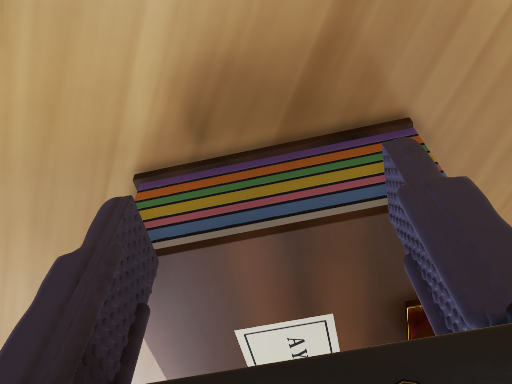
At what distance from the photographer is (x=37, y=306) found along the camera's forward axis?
0.354 ft

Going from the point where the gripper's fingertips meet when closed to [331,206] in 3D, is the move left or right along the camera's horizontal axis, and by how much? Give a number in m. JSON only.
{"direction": "right", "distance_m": 0.029}

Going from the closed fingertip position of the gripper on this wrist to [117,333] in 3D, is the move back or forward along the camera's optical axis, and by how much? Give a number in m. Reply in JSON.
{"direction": "back", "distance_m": 0.033}

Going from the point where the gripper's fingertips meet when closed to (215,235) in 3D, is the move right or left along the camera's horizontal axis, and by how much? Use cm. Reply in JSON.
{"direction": "left", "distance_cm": 1.9}

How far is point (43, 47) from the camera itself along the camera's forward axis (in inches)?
8.13

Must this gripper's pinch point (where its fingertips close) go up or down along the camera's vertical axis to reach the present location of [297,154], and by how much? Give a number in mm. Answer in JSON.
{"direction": "up", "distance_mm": 23}

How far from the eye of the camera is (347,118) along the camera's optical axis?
0.23 meters

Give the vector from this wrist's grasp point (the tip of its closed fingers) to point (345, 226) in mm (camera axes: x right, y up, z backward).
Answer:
(32, -9, -27)

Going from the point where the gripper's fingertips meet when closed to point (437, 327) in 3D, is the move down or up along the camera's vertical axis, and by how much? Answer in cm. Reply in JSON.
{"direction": "down", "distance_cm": 2.6}

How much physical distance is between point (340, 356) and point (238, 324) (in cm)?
15.2

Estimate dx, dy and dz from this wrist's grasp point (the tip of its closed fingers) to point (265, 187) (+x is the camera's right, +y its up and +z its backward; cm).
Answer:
(0.2, 0.7, -6.0)

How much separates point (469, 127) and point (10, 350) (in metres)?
0.22

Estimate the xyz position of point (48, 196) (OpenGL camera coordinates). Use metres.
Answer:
(-0.111, -0.002, -0.251)

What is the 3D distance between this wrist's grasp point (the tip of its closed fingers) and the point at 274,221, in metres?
0.04

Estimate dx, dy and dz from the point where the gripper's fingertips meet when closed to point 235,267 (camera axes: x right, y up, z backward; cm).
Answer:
(-1.1, -2.6, -3.7)

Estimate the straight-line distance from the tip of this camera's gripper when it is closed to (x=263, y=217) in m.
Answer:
0.04

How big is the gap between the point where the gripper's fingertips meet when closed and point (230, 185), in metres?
0.07

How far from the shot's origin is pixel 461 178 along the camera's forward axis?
11.4 cm

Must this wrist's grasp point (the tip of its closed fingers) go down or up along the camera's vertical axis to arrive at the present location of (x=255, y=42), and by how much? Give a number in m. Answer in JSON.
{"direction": "up", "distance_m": 0.071}

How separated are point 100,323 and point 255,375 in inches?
2.41
